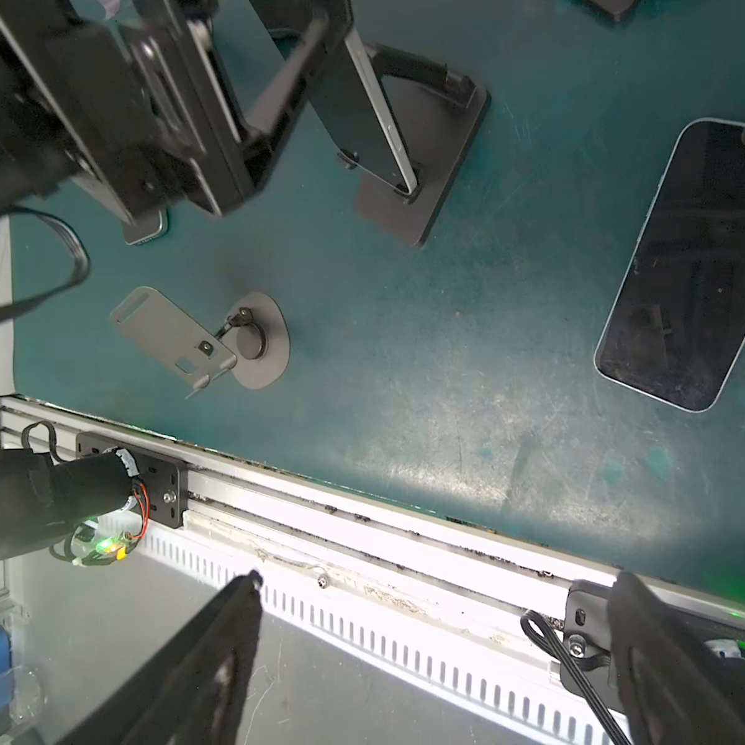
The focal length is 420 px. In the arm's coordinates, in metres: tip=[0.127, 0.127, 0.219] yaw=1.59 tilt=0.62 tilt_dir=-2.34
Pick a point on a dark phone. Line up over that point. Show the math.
Dark phone: pixel (714, 264)
Going straight down, the gripper lands at: (569, 426)
Error right in the picture ≈ 0.078 m
Error up in the picture ≈ 0.094 m
Picture right, in the arm's axes = (cos(yaw), sin(yaw)) = (cos(1.59), sin(1.59)) = (-0.019, 1.000)
Picture up, in the arm's axes = (-sin(yaw), cos(yaw)) = (-1.000, -0.019)
Move = error right × picture right + error up × picture up = 0.078 × (-0.019, 1.000) + 0.094 × (-1.000, -0.019) = (-0.095, 0.076) m
Goal = tip + move = (0.127, 0.127) + (-0.095, 0.076) = (0.032, 0.203) m
Length of the move = √((-0.095)² + 0.076²) = 0.122 m
Lined up before moving (within 0.02 m)? 0.122 ≥ 0.02, so no
